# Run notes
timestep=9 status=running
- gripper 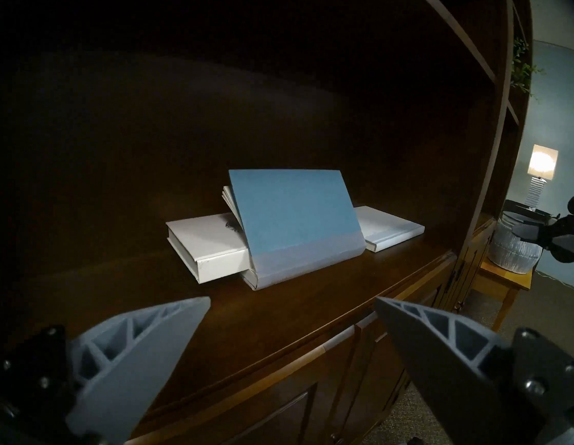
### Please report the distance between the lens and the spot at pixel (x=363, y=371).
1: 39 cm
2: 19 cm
1

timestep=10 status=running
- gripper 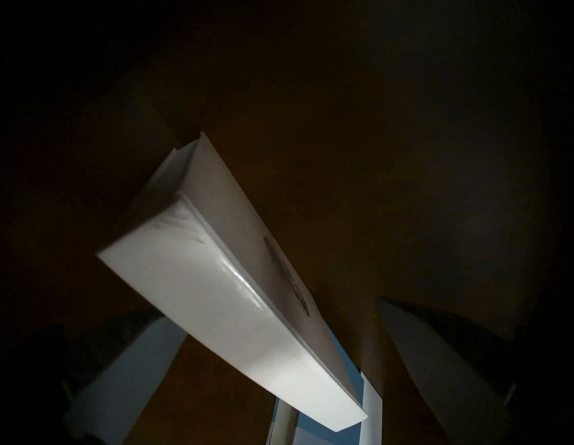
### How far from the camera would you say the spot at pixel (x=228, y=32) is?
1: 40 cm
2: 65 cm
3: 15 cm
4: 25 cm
3

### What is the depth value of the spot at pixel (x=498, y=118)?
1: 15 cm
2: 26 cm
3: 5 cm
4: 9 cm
1

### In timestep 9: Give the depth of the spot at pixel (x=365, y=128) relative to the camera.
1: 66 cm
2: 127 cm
1

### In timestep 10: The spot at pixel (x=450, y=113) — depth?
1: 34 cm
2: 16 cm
2

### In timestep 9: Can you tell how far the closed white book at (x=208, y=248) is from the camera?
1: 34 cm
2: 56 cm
1

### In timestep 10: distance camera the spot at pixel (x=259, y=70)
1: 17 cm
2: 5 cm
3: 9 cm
1

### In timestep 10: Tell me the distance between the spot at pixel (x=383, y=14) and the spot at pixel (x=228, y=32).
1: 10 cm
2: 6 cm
1

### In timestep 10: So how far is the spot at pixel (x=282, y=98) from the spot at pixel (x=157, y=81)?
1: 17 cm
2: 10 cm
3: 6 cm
2

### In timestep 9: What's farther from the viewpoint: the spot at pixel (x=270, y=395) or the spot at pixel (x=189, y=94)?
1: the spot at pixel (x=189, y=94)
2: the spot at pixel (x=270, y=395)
1

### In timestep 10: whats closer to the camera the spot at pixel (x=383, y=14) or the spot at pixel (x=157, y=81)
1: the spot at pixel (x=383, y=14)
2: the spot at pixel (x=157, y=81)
1

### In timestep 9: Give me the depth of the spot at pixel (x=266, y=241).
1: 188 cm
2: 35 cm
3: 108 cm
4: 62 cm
2

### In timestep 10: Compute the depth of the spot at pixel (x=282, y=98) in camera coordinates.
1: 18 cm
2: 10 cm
1

